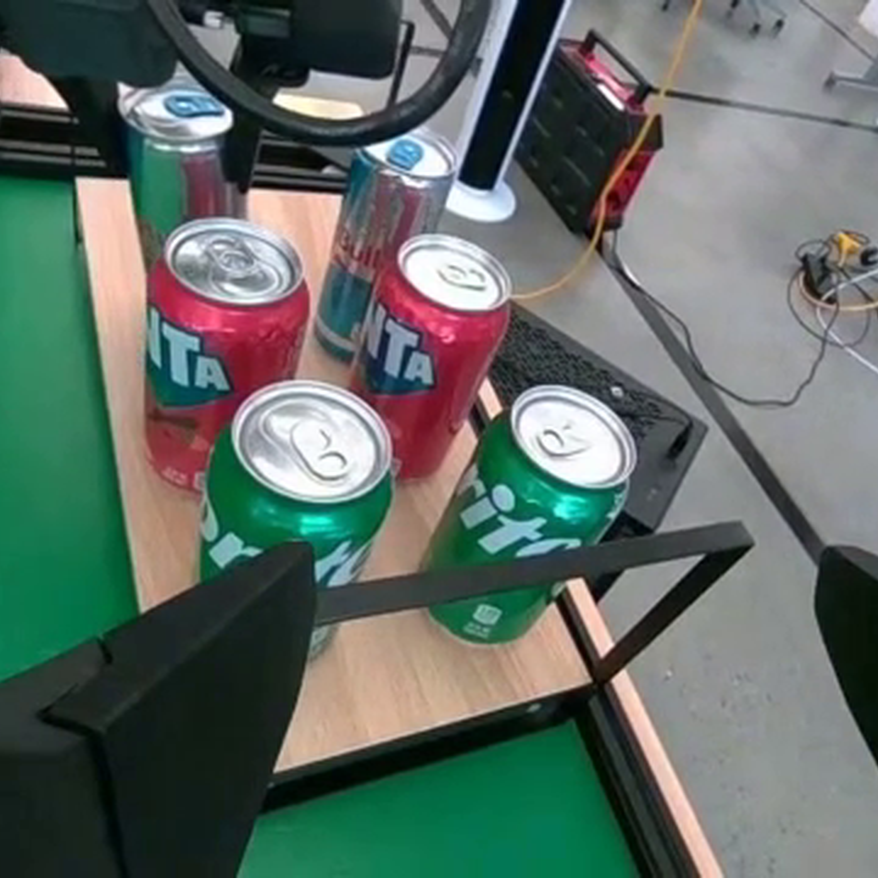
If pixel rows were numbered from the bottom of the photo upward, which of the blue-topped can at pixel <403, 169> or the green can at pixel <545, 479> would sit on a higher-numbered row? Answer: the blue-topped can
Would a hand coming straight in from the right edge of the frame pass the green can at pixel <545, 479>'s horizontal position before reaching the blue-topped can at pixel <403, 169>'s? Answer: yes
If I tell a helper to swap the green can at pixel <545, 479> with the blue-topped can at pixel <403, 169>, in which direction would they carry the green can at pixel <545, 479> across the image, left or right? Answer: left
With y pointing up, when moving the mouse from the blue-topped can at pixel <403, 169> to the green can at pixel <545, 479>, is the vertical offset negative or positive? Answer: negative
